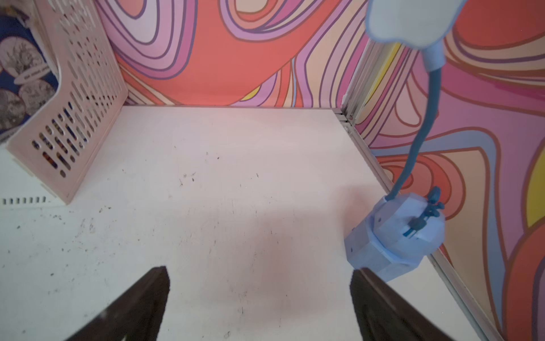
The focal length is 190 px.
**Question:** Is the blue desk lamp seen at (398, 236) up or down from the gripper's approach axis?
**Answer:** down

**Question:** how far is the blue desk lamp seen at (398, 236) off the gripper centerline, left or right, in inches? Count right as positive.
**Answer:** +4.6

